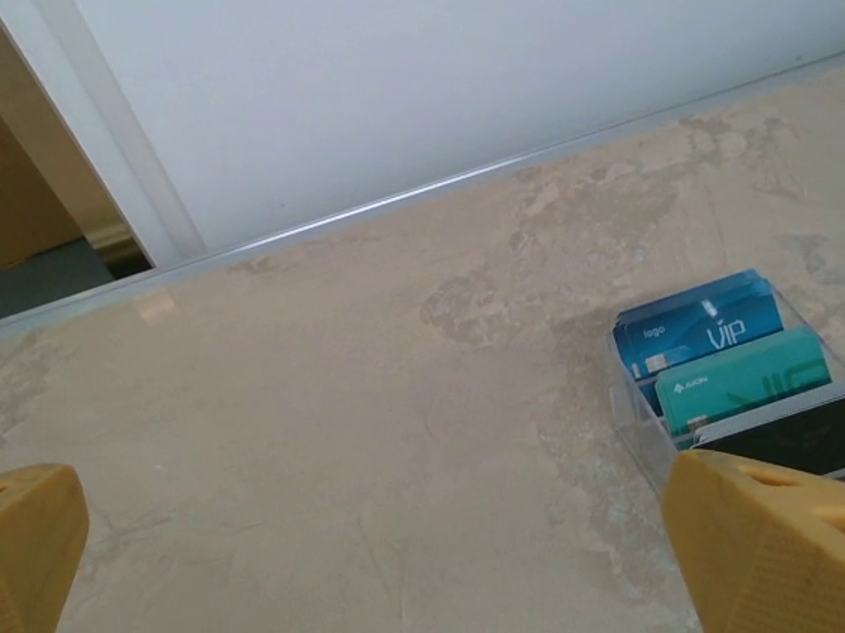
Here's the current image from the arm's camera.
(1) Which side should I shove the blue credit card at <700, 330> from, left or right, so it slides out of the frame across the closer side edge?
(A) right (B) left
Solution: (B)
(2) With the camera's rightward direction counted as positive, is the sideways correction the gripper needs to line up with the teal credit card at <746, 380> negative or positive?
(A) positive (B) negative
Solution: (A)
